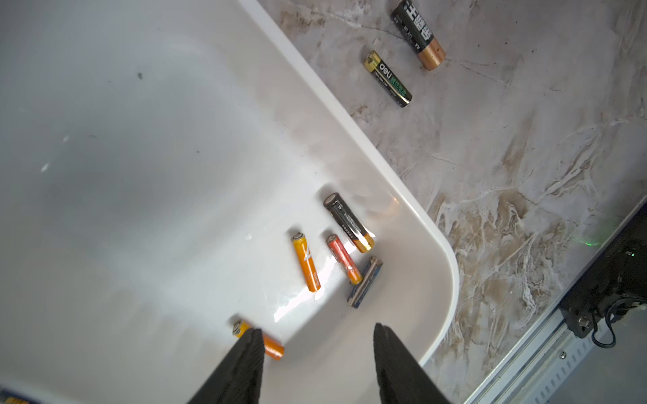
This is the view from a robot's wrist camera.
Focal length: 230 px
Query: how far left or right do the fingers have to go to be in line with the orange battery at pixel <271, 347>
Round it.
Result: Roughly 4 centimeters left for the orange battery at pixel <271, 347>.
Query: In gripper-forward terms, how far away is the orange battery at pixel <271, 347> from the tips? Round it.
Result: About 5 centimeters.
